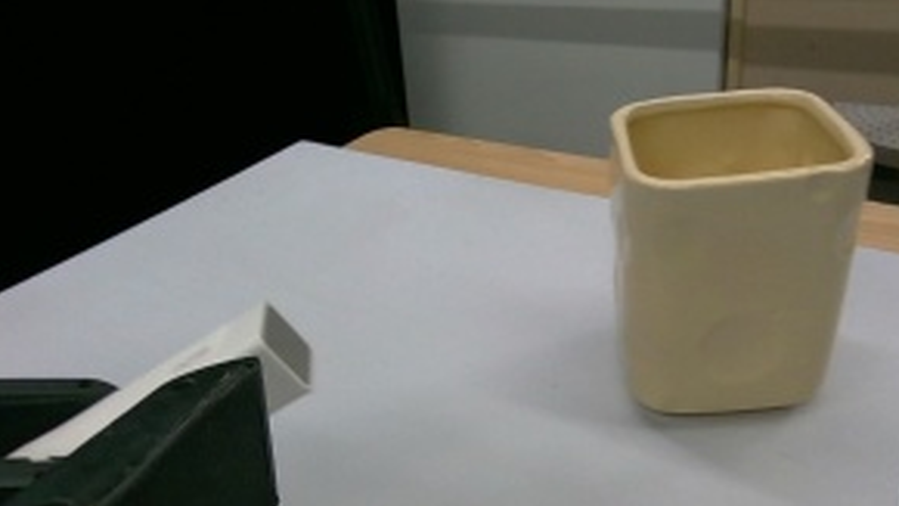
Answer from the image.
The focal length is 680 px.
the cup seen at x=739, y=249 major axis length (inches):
5.0
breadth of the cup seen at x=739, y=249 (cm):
8.0
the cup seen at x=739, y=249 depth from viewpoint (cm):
22.4
